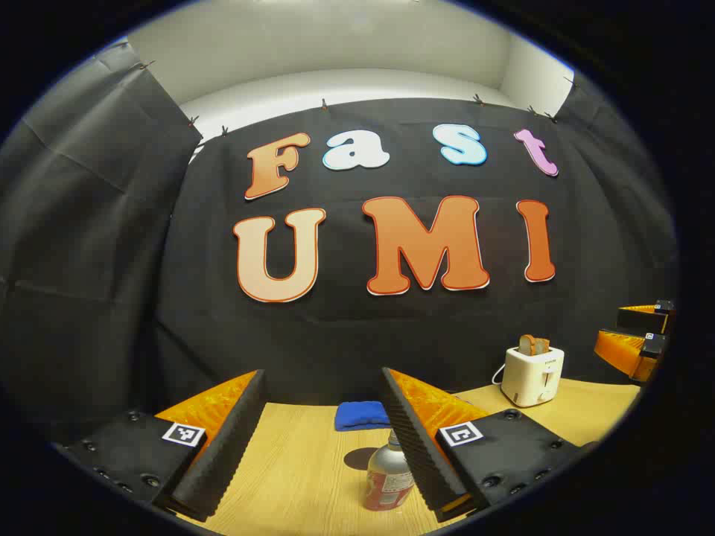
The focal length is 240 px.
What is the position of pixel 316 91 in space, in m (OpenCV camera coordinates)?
(-0.162, -1.083, 0.937)

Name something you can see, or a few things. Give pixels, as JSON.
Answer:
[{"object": "wooden table", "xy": [303, 476]}, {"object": "metal water bottle", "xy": [387, 476]}, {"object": "white toaster", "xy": [532, 374]}]

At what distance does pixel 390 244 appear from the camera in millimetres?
638

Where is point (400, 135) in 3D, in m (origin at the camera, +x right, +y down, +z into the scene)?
(0.182, -0.558, 0.759)

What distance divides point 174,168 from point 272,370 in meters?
1.067

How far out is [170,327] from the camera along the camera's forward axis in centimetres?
59.9

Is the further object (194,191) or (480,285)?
(194,191)

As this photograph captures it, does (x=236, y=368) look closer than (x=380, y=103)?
Yes

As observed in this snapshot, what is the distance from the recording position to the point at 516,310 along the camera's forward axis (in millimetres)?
616

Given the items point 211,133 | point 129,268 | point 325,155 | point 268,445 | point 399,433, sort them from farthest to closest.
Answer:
point 211,133
point 325,155
point 129,268
point 268,445
point 399,433

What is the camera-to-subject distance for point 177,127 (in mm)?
766

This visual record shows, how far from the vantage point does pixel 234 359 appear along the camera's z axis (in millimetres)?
588

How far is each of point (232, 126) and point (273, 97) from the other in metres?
0.308

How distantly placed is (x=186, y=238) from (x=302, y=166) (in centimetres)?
52.5

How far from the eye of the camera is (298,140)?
82.5cm

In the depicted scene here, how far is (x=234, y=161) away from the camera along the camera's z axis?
83.0 cm

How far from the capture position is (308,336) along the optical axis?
0.599m

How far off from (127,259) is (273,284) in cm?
52.1
